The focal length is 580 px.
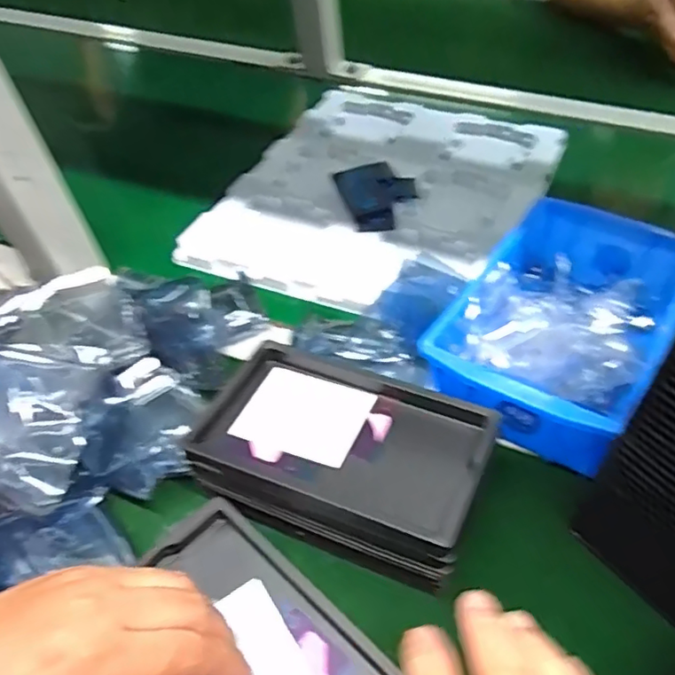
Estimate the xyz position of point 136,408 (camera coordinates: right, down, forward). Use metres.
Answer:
(-0.132, 0.048, 0.401)

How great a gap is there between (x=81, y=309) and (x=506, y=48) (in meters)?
0.767

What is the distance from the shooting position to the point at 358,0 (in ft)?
3.217

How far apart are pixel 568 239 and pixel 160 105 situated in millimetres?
605

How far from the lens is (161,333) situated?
0.442 metres

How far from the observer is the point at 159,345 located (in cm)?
43.6

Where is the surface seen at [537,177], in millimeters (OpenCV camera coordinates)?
(197, -155, 560)

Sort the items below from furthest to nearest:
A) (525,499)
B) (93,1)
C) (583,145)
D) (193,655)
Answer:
(93,1) > (583,145) > (525,499) > (193,655)

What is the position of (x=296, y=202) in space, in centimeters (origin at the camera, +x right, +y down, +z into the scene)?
(-3.7, -13.1, 58.7)

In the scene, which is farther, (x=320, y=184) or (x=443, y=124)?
(x=443, y=124)

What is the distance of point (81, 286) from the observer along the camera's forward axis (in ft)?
1.380

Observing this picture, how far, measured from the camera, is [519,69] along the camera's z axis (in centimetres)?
87.7

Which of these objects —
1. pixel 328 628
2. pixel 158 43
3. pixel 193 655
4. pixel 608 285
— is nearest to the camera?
pixel 193 655

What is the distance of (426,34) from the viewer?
934 millimetres

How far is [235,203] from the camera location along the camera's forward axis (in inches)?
22.45

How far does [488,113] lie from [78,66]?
68.0 centimetres

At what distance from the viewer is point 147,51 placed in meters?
0.922

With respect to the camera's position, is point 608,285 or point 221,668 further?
point 608,285

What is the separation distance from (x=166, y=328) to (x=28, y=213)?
0.128 m

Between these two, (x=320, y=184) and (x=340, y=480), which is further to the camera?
(x=320, y=184)

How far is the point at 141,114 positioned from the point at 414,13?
0.461 m

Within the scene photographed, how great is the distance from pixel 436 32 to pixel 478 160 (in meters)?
0.423

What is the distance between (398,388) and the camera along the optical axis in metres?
0.349
